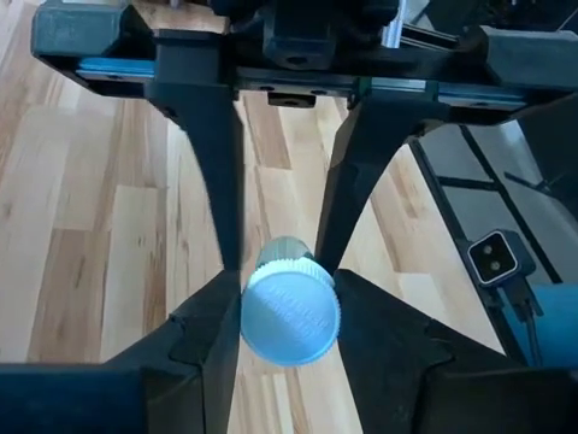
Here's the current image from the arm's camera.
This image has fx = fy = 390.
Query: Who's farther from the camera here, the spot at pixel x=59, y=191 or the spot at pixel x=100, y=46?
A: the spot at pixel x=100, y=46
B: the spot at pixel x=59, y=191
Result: B
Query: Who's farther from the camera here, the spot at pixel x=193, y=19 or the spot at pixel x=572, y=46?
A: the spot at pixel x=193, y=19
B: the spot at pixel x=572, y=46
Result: A
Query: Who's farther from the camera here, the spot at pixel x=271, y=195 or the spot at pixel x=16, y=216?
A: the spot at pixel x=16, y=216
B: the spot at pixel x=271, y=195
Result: B
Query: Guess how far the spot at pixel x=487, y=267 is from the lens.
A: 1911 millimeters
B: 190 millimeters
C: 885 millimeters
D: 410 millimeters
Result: D
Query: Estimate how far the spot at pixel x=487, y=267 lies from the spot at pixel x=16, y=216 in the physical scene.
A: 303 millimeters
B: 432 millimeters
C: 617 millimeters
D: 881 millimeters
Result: B
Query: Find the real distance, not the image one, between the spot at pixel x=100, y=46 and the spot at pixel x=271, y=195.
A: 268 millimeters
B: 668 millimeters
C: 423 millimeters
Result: A
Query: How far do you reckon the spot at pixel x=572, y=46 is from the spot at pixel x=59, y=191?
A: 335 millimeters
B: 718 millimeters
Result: A
